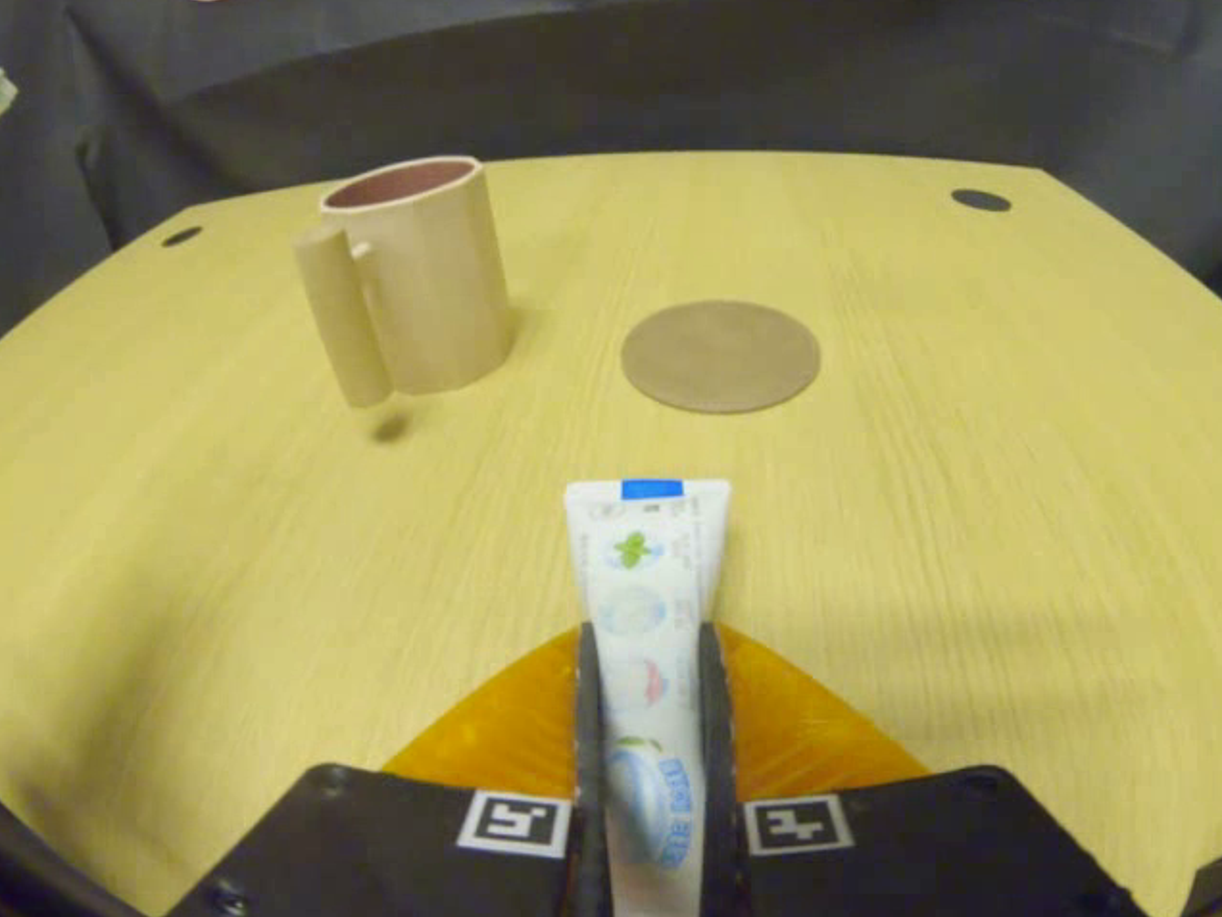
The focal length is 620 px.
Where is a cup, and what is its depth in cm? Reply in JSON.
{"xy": [414, 279], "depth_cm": 23.1}
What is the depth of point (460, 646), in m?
0.159
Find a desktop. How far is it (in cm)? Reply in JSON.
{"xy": [1063, 491], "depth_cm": 19.1}
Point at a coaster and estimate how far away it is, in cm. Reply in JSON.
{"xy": [721, 356], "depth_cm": 27.4}
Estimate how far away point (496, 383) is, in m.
0.268
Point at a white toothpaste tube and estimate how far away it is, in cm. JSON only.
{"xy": [646, 579], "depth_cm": 14.5}
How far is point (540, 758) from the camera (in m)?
0.085
